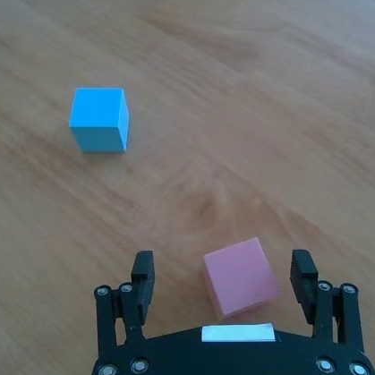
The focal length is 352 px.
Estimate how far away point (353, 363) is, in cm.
9.6
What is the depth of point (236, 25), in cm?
30.0
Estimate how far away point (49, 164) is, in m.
0.232
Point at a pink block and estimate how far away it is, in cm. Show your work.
Position in the image: (240, 277)
Endpoints: (210, 286), (271, 267)
Apparent span = √((271 - 210)² + (286 - 267)²) = 64 px
Real span ≈ 3.1 cm
Distance from the camera = focal length · real span / apparent span = 352 · 3.1 / 64 = 17.1 cm
